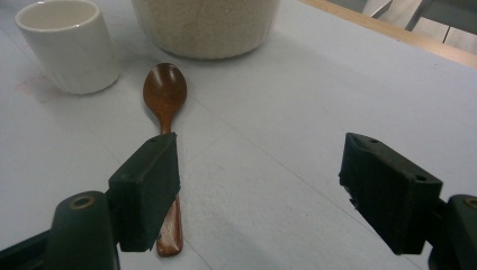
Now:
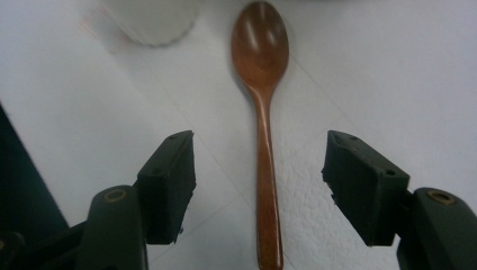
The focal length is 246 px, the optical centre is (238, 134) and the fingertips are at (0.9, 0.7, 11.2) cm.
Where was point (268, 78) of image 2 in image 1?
[171, 107]
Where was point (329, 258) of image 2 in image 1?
[228, 237]
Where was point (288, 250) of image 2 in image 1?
[189, 236]
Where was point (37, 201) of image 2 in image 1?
out of view
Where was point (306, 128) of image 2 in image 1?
[203, 139]
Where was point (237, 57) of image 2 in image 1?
[148, 97]
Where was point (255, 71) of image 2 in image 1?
[162, 105]
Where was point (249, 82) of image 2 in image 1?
[157, 113]
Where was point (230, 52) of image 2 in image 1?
[142, 95]
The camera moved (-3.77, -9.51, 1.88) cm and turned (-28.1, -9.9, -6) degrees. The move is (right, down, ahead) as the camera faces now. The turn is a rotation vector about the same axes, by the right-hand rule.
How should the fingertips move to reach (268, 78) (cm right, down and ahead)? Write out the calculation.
Match in image 1: (171, 107)
Lens distortion: small
Without the rotation = (171, 107) rotated by (28.1, 9.9, 6) degrees = (218, -37)
Shift in y = -37 - 78 = -115 px
Pixels from centre = -37 - 134 = -171 px
Depth = (focal length × move down - pixels from centre × move ahead) / shift = (246 × (-9.51) - (-171) × 1.88) / (-115) = (-2339.46 - (-321.48)) / (-115) = -2017.98 / (-115) = 17.5 cm
Right of the camera = (x - centre x) × depth / focal length = (268 - 238) × 17.5 / 246 = 2.1 cm
Down from the camera = (y - centre y) × depth / focal length = (78 - 134) × 17.5 / 246 = -4.0 cm
Offset = (right, down, depth) - fingertips = (2.1, -4.0, 17.5) - (0.9, 0.7, 11.2) = (1.2, -4.7, 6.3) cm
Between the fingers? no
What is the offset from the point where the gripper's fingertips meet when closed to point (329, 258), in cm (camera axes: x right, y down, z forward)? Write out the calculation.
Match in image 1: (228, 237)
Lens distortion: small
Without the rotation = (228, 237) rotated by (28.1, 9.9, 6) degrees = (267, 112)
Shift in y = 112 - 258 = -146 px
Pixels from centre = 112 - 134 = -22 px
Depth = (focal length × move down - pixels from centre × move ahead) / shift = (246 × (-9.51) - (-22) × 1.88) / (-146) = (-2339.46 - (-41.36)) / (-146) = -2298.1 / (-146) = 15.7 cm
Right of the camera = (x - centre x) × depth / focal length = (329 - 238) × 15.7 / 246 = 5.8 cm
Down from the camera = (y - centre y) × depth / focal length = (258 - 134) × 15.7 / 246 = 7.9 cm
Offset = (right, down, depth) - fingertips = (5.8, 7.9, 15.7) - (0.9, 0.7, 11.2) = (4.9, 7.2, 4.5) cm
Between the fingers? no
